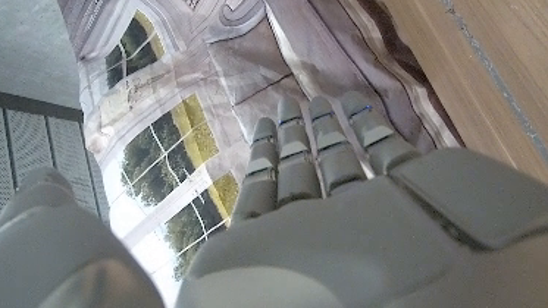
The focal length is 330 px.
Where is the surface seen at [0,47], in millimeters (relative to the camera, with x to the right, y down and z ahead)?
(-1091, -392, 1260)

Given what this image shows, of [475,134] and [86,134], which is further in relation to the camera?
[86,134]

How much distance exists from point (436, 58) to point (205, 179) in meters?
0.474

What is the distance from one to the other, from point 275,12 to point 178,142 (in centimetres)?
34.1

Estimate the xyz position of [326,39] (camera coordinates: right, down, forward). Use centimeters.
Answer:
(10.9, -22.2, 66.9)

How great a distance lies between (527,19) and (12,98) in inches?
74.90

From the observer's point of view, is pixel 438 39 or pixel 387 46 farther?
pixel 387 46

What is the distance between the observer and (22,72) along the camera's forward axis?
142.5cm

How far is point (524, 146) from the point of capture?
1.192 feet

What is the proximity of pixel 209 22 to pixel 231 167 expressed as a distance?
14.23 inches

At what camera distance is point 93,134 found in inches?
33.25

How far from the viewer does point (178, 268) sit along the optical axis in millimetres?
747

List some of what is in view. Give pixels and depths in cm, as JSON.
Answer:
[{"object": "printed backdrop", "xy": [202, 74], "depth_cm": 74.7}]

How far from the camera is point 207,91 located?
72.3 centimetres

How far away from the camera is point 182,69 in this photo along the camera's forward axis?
0.778 m

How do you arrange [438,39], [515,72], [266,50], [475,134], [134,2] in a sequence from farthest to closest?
[134,2] > [266,50] > [475,134] > [438,39] > [515,72]

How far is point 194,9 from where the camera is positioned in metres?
0.813

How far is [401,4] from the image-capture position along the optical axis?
1.851ft
